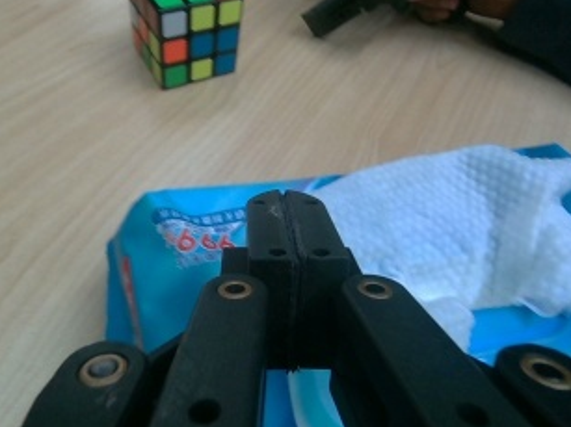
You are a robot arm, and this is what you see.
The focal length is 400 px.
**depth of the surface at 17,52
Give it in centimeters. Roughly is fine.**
26 cm.

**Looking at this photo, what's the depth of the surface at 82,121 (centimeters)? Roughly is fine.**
24 cm.

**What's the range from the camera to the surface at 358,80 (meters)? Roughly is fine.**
0.31 m.

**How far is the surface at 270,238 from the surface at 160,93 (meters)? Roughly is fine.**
0.21 m.

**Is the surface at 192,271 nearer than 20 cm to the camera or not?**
Yes.

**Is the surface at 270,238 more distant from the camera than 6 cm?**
Yes.

